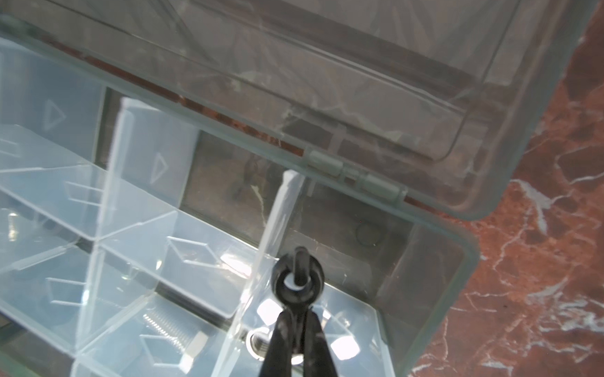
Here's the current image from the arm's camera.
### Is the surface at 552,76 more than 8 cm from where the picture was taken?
yes

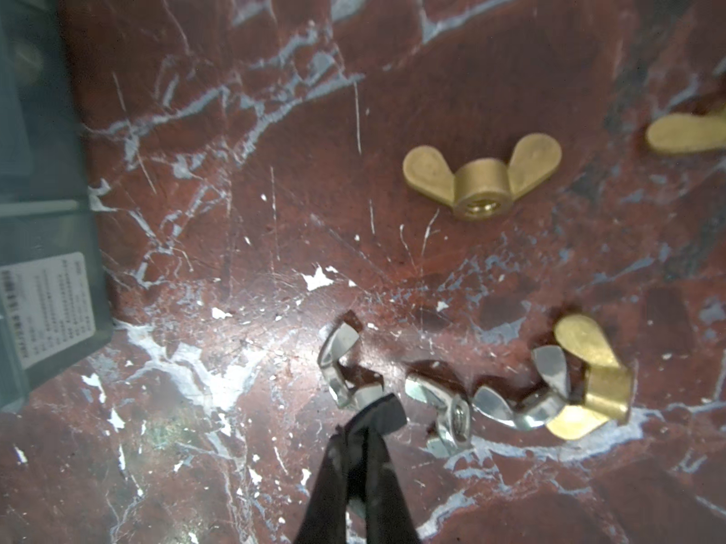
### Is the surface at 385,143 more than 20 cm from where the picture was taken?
no

